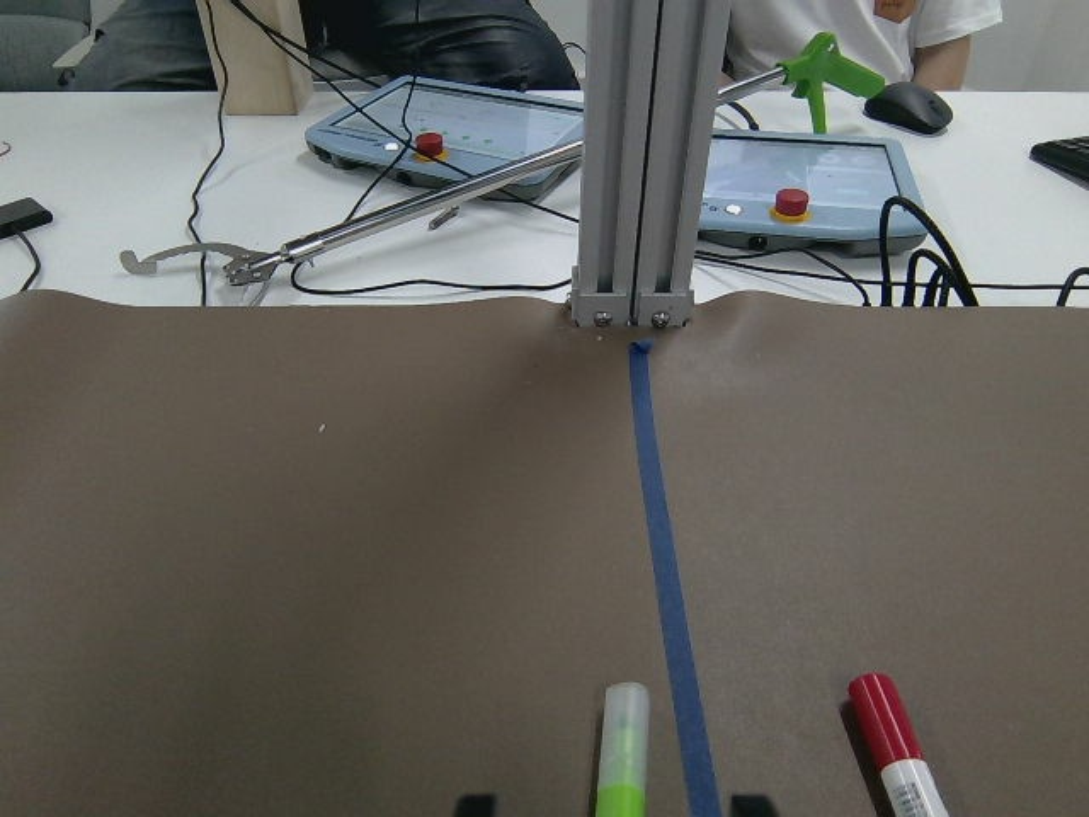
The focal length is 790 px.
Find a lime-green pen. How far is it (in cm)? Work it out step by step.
Position in the image: (621, 770)
Opposite edges: (602, 749), (646, 751)
Size in the image = sqrt((646 - 602)**2 + (751 - 749)**2) = 44 px
True size ~ 1.5 cm
Distance from the camera = focal length * true size / size in the image = 790 * 1.5 / 44 = 26.9 cm
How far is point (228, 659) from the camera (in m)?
0.294
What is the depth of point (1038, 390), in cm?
41.7
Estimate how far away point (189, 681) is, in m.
0.288
